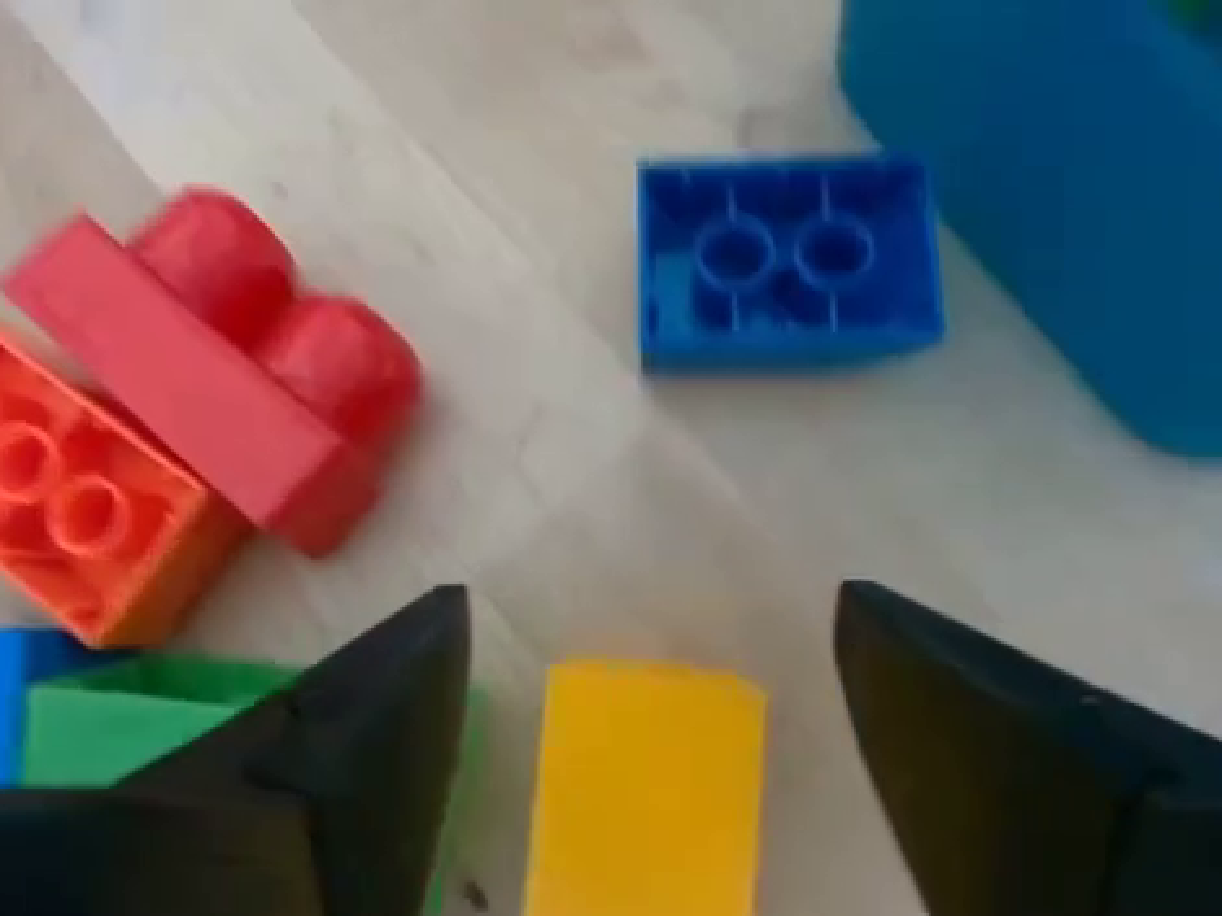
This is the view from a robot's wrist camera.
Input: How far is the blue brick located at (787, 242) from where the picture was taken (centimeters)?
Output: Around 14.7 centimeters.
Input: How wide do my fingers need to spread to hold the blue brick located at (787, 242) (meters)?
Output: Around 0.050 meters.
